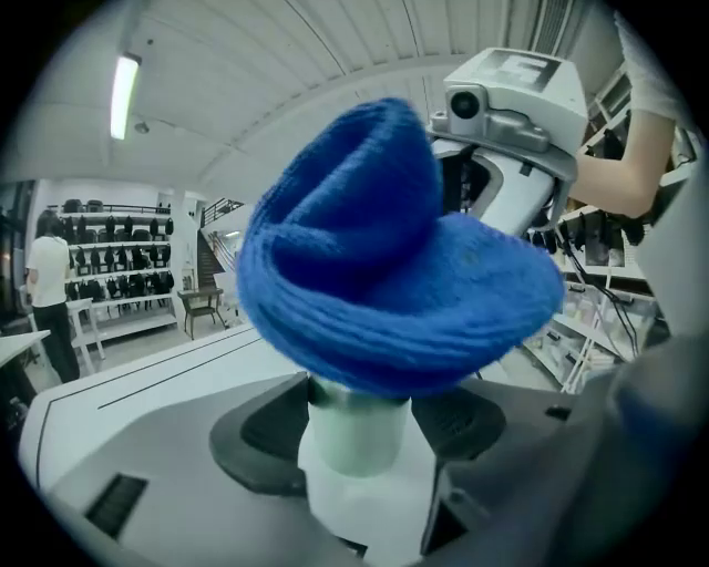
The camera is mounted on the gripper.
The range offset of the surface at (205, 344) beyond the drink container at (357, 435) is 22 centimetres.
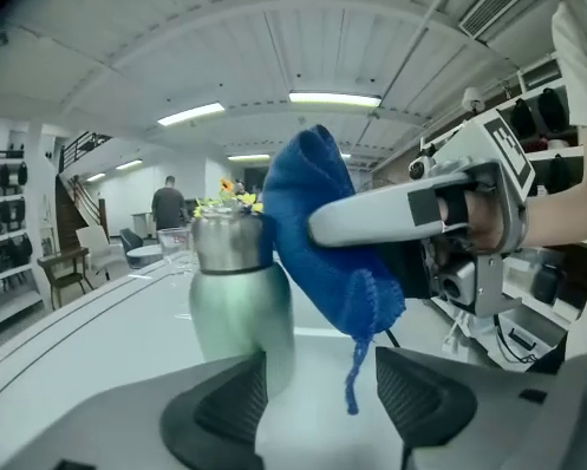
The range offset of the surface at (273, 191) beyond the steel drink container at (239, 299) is 4 centimetres.
